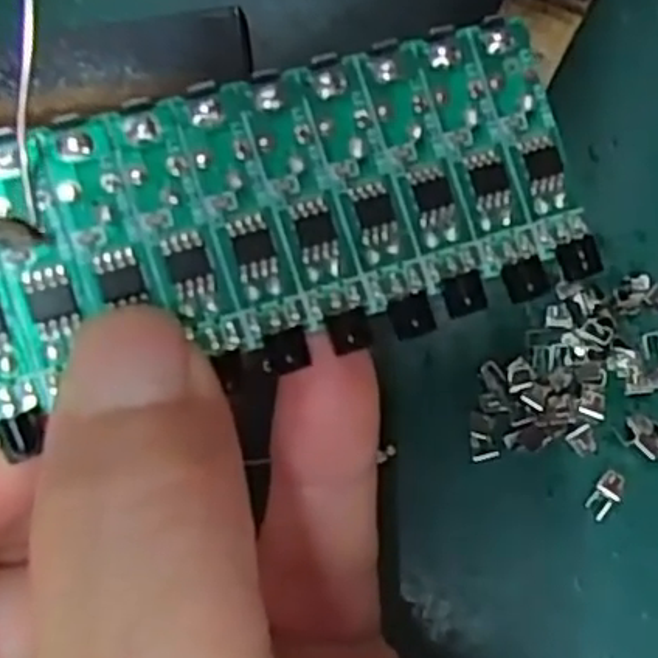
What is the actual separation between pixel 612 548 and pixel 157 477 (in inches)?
4.69

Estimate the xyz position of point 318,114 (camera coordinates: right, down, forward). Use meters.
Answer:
(-0.001, -0.027, 0.113)

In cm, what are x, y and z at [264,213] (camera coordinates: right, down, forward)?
(-0.8, -1.4, 11.0)

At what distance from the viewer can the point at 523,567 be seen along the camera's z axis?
0.172 meters

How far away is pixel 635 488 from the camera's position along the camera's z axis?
0.173 meters

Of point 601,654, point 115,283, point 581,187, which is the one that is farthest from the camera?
point 581,187

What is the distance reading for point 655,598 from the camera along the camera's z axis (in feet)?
0.553

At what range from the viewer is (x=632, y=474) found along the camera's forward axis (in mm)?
174

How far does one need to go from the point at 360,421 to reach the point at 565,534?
8.0 centimetres

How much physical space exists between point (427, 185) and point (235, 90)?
0.027 meters

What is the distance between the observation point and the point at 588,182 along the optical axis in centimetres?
19.2

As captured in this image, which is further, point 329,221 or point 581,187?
point 581,187

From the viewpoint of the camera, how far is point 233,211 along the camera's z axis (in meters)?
0.109

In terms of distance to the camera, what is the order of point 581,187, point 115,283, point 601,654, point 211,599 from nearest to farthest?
point 211,599 < point 115,283 < point 601,654 < point 581,187

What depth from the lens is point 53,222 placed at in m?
0.105

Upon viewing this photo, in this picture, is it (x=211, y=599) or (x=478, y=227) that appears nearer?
(x=211, y=599)

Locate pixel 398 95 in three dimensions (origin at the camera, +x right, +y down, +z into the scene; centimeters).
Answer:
(0.9, -3.0, 11.4)

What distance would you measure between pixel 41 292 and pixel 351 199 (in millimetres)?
39

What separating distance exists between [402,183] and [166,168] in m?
0.030

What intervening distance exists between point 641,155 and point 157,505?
0.151m

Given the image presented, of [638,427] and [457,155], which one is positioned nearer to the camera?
[457,155]

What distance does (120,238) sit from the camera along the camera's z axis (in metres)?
0.106

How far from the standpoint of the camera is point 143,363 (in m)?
0.095
